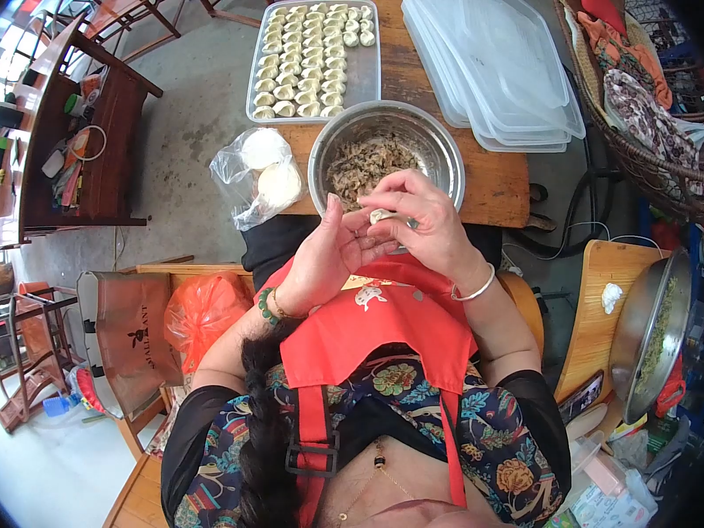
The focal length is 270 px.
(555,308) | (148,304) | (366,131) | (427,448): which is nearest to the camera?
(427,448)

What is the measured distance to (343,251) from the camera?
0.313 meters

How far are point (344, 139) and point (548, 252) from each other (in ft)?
3.788

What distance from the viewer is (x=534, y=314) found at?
49.6 cm

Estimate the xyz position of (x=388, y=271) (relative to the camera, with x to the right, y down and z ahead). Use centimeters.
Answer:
(6.4, 1.4, 47.1)

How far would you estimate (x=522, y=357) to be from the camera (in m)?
0.313

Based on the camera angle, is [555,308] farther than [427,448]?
Yes

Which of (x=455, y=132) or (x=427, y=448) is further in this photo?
(x=455, y=132)

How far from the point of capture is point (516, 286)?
539 mm

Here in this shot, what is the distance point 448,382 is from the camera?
22.9 cm

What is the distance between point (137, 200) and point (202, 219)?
1.373 feet

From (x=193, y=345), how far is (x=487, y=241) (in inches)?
27.07

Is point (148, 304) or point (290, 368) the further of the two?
point (148, 304)

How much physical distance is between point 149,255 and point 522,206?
1.474 m

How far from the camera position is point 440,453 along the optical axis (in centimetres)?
17.3

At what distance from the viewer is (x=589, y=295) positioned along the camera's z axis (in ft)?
1.129

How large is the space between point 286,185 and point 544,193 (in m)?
1.247

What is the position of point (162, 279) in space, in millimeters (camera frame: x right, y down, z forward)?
(-503, 44, 593)

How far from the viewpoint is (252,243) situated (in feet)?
1.731

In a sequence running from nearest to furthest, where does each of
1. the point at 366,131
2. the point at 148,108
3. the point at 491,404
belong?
the point at 491,404
the point at 366,131
the point at 148,108

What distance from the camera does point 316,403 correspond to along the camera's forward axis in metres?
0.211

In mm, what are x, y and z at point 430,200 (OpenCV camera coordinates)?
(78, -62, 255)

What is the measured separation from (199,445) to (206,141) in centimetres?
119.6
